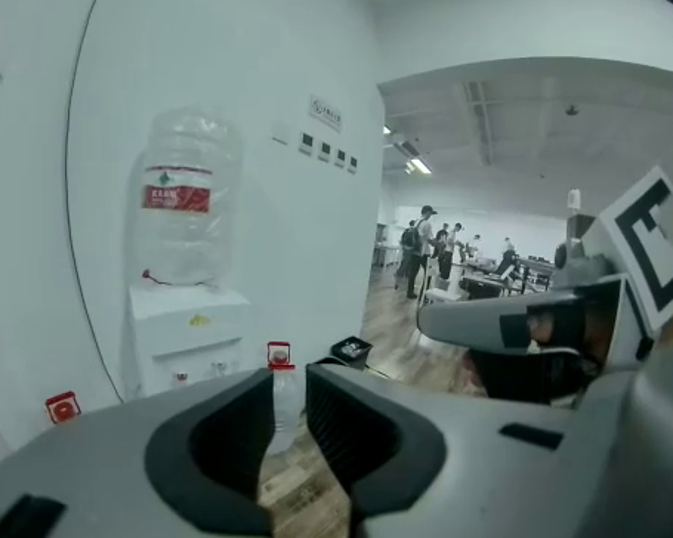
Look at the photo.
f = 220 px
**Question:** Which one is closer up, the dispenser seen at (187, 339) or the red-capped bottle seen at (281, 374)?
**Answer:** the dispenser

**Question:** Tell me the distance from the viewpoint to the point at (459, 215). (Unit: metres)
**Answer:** 5.276 metres

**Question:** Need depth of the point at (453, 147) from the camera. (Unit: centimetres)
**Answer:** 471.8 centimetres

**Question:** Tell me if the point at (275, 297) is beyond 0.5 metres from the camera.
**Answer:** yep

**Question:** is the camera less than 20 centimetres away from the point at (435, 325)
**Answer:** yep

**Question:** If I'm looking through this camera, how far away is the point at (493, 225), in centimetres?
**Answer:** 494.4 centimetres

